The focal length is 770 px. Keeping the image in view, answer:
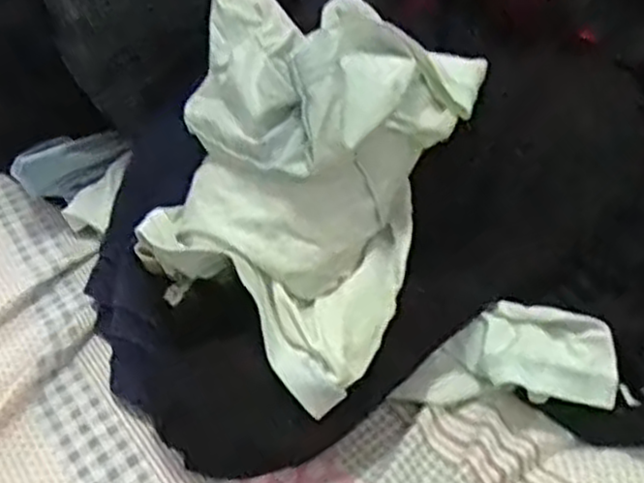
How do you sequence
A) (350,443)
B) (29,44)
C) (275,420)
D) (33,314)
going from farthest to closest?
1. (29,44)
2. (33,314)
3. (350,443)
4. (275,420)

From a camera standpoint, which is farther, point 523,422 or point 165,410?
point 523,422

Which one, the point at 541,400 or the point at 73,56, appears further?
the point at 73,56

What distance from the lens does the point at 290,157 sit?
41.6cm

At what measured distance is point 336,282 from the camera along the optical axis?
0.44 m

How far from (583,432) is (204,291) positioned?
0.757 ft

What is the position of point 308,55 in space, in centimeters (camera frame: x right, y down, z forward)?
(-0.8, -9.7, 40.8)

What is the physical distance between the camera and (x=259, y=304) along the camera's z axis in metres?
0.41

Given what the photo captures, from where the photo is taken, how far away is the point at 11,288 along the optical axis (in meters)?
0.51

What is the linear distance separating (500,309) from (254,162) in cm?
17.8

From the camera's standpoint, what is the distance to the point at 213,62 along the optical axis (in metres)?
0.46

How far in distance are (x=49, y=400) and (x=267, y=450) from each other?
0.444ft

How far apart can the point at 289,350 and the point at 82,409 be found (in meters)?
0.14

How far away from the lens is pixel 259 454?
0.41 m

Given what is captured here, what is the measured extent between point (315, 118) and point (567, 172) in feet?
0.80

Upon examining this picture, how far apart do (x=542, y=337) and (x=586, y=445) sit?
0.07m

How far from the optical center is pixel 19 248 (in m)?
0.55

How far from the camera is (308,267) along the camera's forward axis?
16.93 inches

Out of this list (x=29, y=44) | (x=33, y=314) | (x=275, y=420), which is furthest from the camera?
(x=29, y=44)

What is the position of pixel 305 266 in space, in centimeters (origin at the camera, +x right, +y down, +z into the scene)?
(-1.0, 1.4, 42.9)

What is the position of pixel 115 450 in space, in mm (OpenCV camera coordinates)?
(-115, 117, 422)

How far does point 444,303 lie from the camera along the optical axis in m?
0.47

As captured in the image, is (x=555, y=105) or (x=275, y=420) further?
(x=555, y=105)
